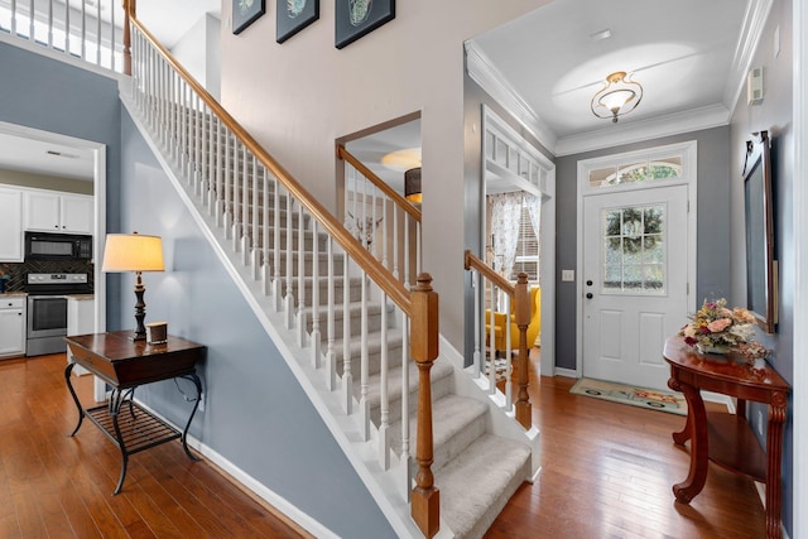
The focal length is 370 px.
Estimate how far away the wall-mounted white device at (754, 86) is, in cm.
207.8
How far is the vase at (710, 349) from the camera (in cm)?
204.1
